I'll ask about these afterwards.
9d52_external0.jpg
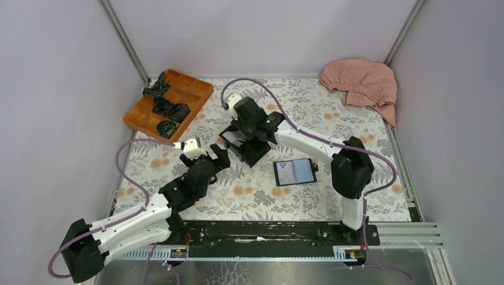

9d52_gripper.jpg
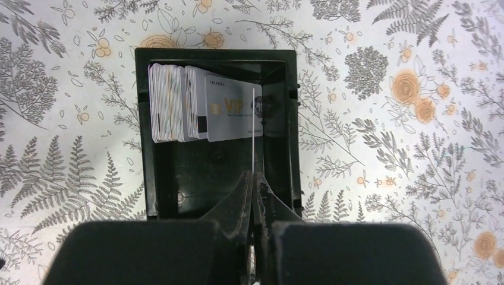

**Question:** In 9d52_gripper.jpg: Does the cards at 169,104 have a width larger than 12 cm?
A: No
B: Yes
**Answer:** A

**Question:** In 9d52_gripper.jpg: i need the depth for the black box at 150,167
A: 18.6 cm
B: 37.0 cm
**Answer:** A

